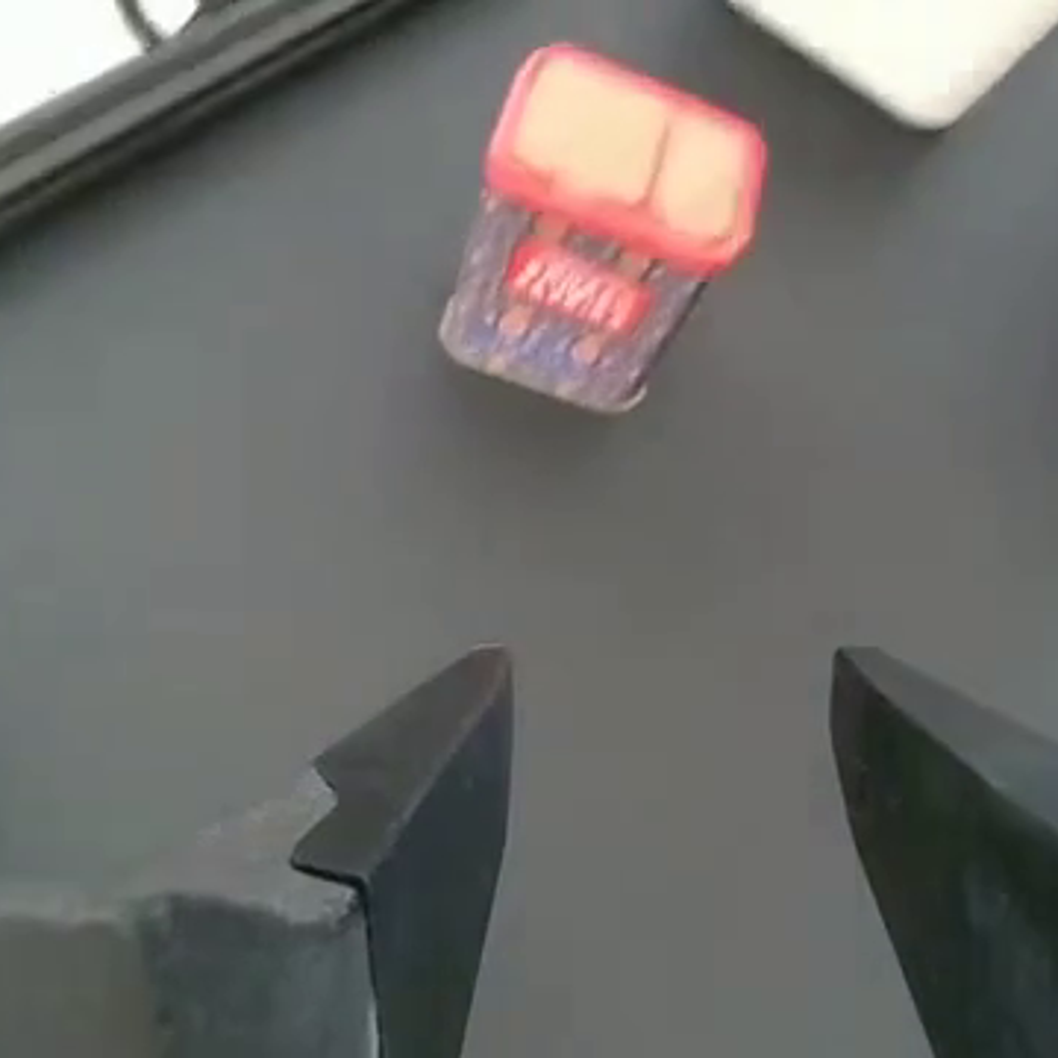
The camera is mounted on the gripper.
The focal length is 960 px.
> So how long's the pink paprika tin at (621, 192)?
9.3 cm
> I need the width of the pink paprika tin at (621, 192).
6.0 cm
